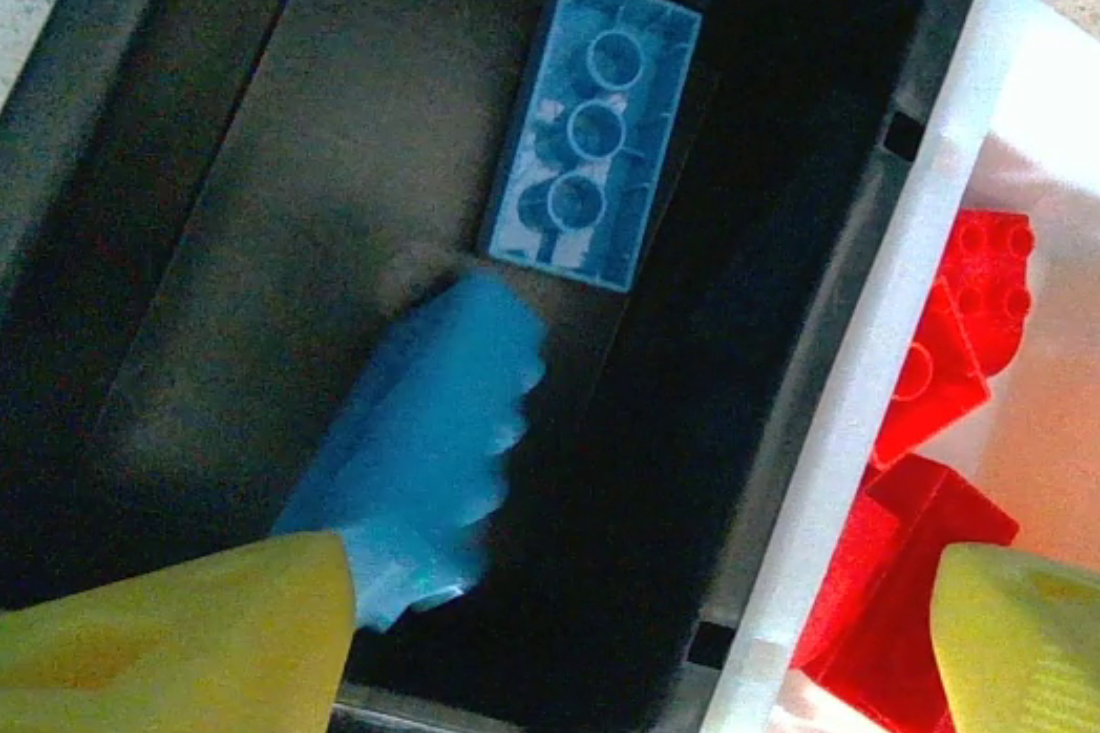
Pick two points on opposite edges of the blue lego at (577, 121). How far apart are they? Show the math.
True size: about 3.2 cm
Edges: (517, 105), (665, 145)
Size in pixels = sqrt((665 - 517)^2 + (145 - 105)^2) = 153 px
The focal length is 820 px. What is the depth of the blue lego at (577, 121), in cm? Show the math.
Distance = focal length * true size / size in pixels = 820 * 3.2 / 153 = 17.2 cm
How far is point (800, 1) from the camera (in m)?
0.155
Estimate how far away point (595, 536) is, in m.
0.173
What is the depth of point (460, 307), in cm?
16.1
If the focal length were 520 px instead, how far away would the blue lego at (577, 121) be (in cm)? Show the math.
Distance = focal length * true size / size in pixels = 520 * 3.2 / 153 = 10.9 cm
